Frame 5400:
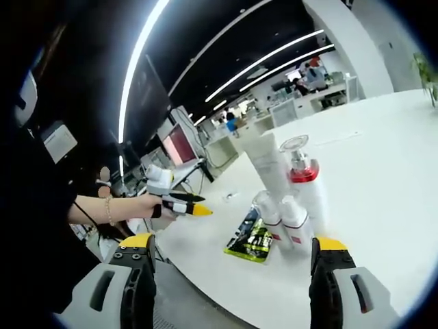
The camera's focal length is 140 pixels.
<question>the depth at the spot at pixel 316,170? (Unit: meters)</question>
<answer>0.157 m.</answer>
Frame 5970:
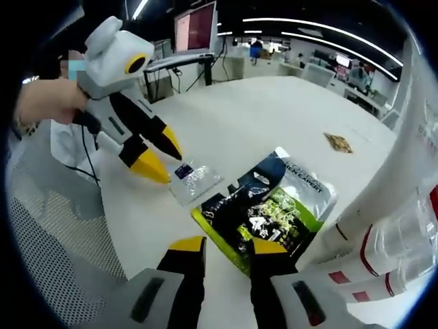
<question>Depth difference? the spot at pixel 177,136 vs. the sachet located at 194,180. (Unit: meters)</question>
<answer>0.071 m.</answer>
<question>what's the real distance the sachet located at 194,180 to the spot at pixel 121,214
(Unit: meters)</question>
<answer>0.109 m.</answer>
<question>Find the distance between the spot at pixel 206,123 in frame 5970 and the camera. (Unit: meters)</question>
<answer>0.277 m.</answer>
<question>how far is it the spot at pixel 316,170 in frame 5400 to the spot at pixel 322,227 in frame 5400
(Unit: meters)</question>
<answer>0.106 m.</answer>
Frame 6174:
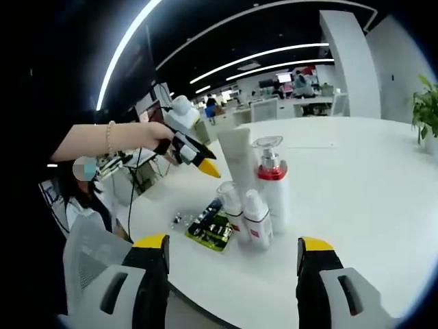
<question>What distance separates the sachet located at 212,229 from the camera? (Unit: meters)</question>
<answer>0.290 m.</answer>
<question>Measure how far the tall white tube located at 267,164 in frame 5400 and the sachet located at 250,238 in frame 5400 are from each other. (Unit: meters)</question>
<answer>0.177 m.</answer>
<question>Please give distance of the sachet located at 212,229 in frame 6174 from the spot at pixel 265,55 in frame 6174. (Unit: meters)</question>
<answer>5.500 m.</answer>
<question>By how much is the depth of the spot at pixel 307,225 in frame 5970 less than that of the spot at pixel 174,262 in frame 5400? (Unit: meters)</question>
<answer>0.201 m.</answer>
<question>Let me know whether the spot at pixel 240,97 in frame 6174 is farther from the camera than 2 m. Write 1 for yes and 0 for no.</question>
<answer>1</answer>
